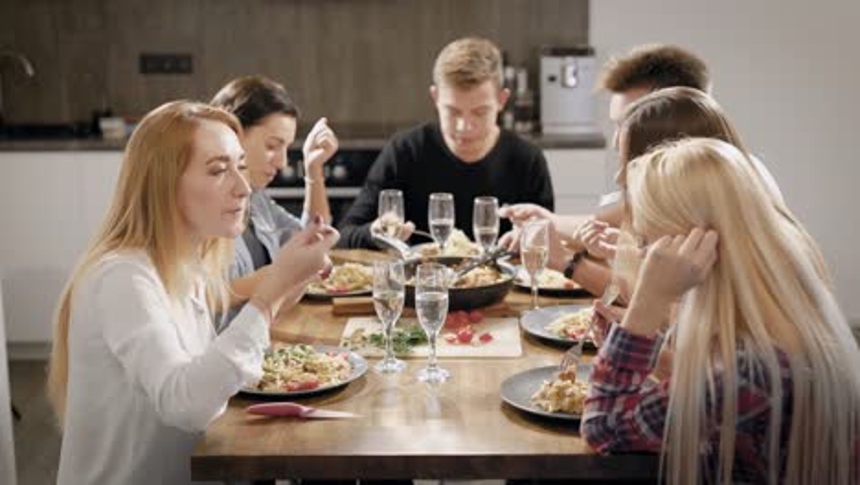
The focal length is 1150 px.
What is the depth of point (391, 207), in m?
3.094
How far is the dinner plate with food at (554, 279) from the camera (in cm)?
287.1
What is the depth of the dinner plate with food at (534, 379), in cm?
198.3
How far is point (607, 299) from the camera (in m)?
2.196
